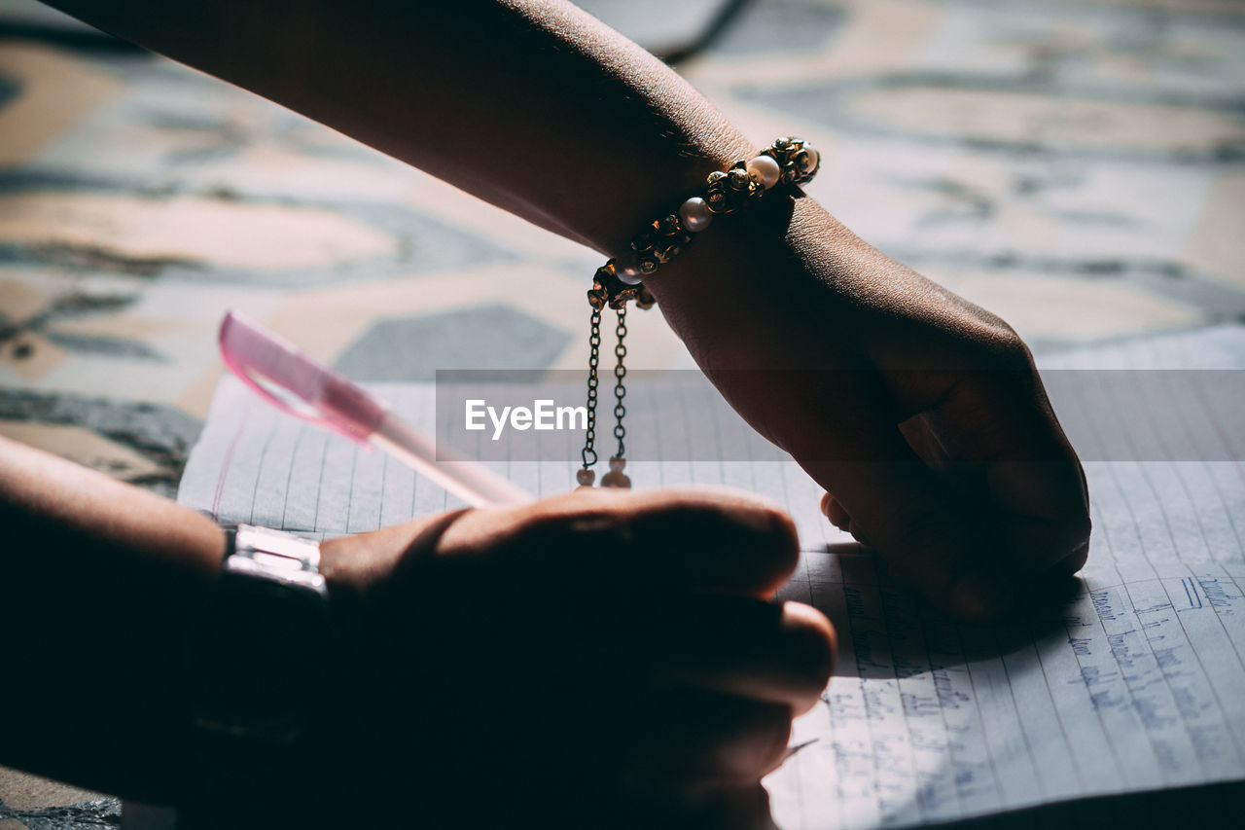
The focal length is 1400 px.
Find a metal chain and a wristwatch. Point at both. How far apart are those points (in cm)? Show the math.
Metal chain: pixel (592, 387), depth ≈ 36.5 cm
Wristwatch: pixel (257, 665), depth ≈ 25.7 cm
Gap in the image plane ≈ 7.9 cm
Depth gap = 36.5 − 25.7 = 10.8 cm
Total distance = √(gap in the image plane² + depth gap²) = √(7.9² + 10.8²) = 13.4 cm
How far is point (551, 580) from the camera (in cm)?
26.3
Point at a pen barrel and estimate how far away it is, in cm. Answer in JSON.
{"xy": [447, 466], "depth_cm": 34.6}
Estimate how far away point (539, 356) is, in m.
0.451
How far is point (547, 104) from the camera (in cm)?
32.1
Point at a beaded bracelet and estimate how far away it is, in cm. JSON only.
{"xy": [660, 253], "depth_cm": 32.2}
